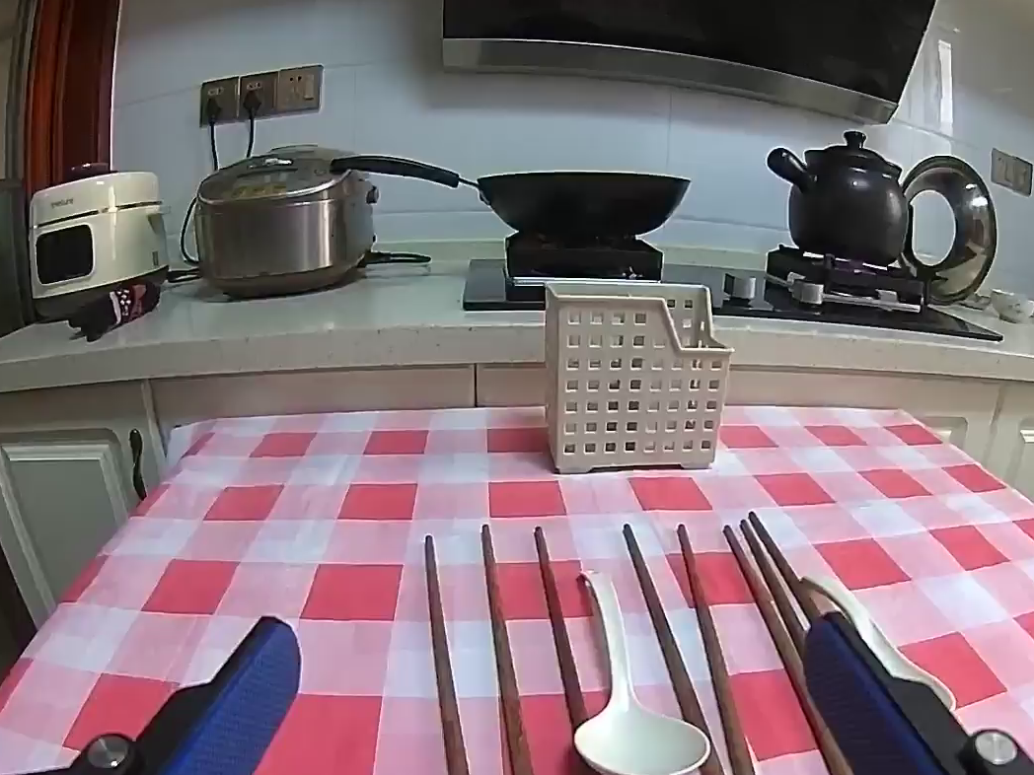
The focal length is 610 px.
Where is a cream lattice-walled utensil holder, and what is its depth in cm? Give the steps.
Pixel: (631, 390)
Edge pixels: (547, 378), (728, 378)
Apparent span = 728 − 547 = 181 px
Real span ≈ 15.0 cm
Distance from the camera = focal length × real span ÷ apparent span = 610 × 15.0 ÷ 181 = 50.6 cm
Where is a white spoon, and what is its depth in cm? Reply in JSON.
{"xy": [634, 731], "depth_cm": 25.1}
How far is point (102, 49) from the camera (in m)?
0.783
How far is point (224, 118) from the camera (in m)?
0.942
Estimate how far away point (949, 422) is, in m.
0.726
